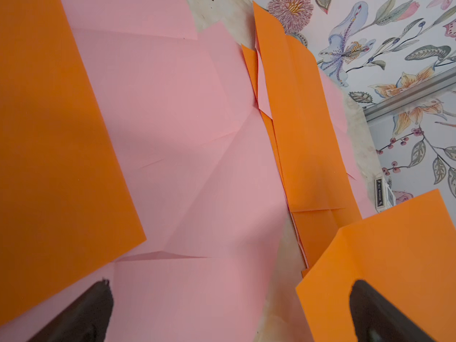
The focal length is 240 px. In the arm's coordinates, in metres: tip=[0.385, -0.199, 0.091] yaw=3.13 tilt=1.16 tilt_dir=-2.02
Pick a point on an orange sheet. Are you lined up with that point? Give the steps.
Orange sheet: at (11, 207)
Where the gripper would land, going straight down: (141, 299)
Error right in the picture ≈ -0.073 m
Error up in the picture ≈ 0.035 m
Picture right, in the arm's axes = (cos(yaw), sin(yaw)) = (cos(3.13), sin(3.13)) = (-1.000, 0.012)
Picture up, in the arm's axes = (-sin(yaw), cos(yaw)) = (-0.012, -1.000)
Move = error right × picture right + error up × picture up = -0.073 × (-1.000, 0.012) + 0.035 × (-0.012, -1.000) = (0.073, -0.036) m
Goal = tip + move = (0.385, -0.199) + (0.073, -0.036) = (0.458, -0.235) m
Distance to move = √(0.073² + (-0.036)²) = 0.081 m
Lined up (within 0.02 m)? 0.081 ≥ 0.02, so no
